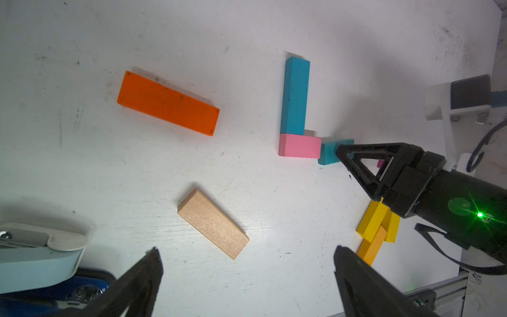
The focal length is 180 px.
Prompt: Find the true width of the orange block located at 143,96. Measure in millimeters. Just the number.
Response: 29

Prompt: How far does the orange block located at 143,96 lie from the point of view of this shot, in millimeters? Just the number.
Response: 165

